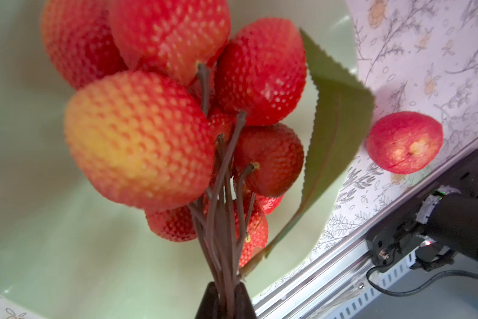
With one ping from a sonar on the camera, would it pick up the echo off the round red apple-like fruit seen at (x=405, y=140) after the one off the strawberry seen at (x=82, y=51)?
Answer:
yes
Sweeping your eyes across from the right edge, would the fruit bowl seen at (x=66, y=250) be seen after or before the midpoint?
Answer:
after
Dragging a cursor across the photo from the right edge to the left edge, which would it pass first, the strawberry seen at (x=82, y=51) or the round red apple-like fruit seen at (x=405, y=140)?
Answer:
the round red apple-like fruit
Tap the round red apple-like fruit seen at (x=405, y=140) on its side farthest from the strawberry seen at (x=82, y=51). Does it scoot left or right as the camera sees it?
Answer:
left
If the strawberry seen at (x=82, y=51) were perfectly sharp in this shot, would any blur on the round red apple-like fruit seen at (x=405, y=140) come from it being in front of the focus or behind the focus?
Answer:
behind the focus
